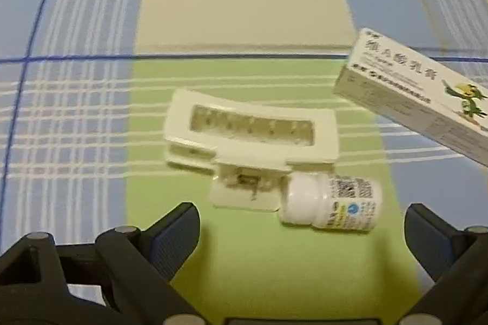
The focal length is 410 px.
longest extent of the small white pill bottle near 330,202 (cm) = 4.8
width across the small white pill bottle near 330,202 (cm) = 2.7
